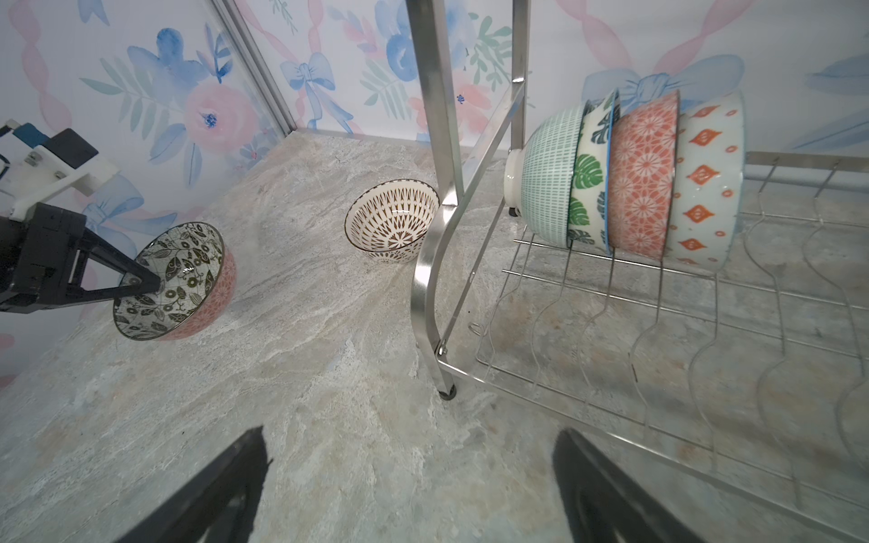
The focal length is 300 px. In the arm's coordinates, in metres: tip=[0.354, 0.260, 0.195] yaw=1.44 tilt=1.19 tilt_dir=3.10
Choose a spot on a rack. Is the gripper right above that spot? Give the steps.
Rack: pixel (435, 254)
Where the gripper would land: (460, 506)
Error right in the image ≈ 0.010 m, after correcting for the viewing angle (in raw pixels, the point is left of the landing spot)
Error up in the image ≈ 0.103 m
Image right, in the arm's axes = (cos(yaw), sin(yaw)) = (cos(1.44), sin(1.44)) = (0.130, 0.991)
Image up, in the arm's axes = (-sin(yaw), cos(yaw)) = (-0.991, 0.130)
Move = error right × image right + error up × image up = 0.010 × (0.130, 0.991) + 0.103 × (-0.991, 0.130) = (-0.101, 0.023) m
Goal = tip + move = (0.354, 0.260) + (-0.101, 0.023) = (0.253, 0.283) m
Length of the move = √((-0.101)² + 0.023²) = 0.104 m
Lined up (within 0.02 m)? 0.104 ≥ 0.02, so no
